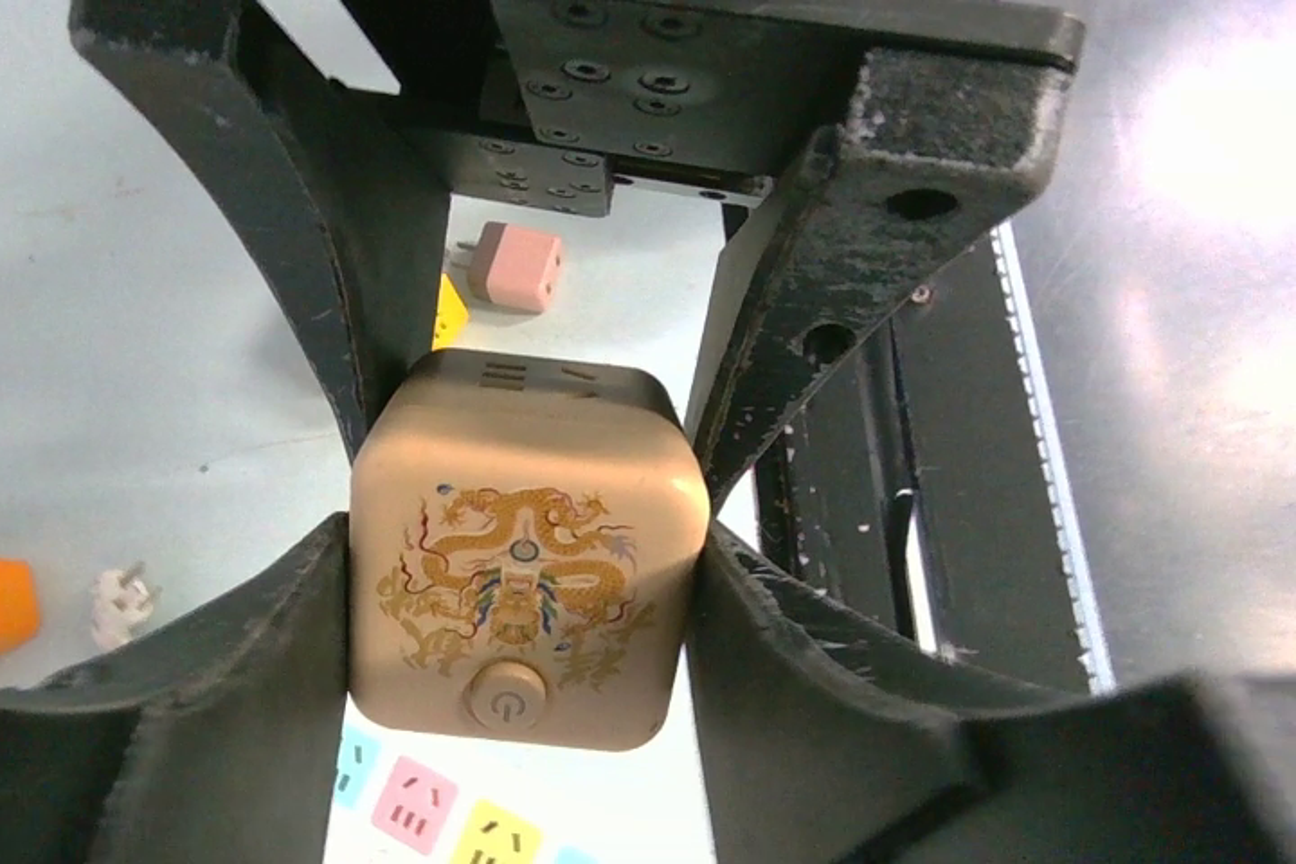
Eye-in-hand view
[INFO] the beige cube plug located at <530, 495> aperture needed: 0.054 metres
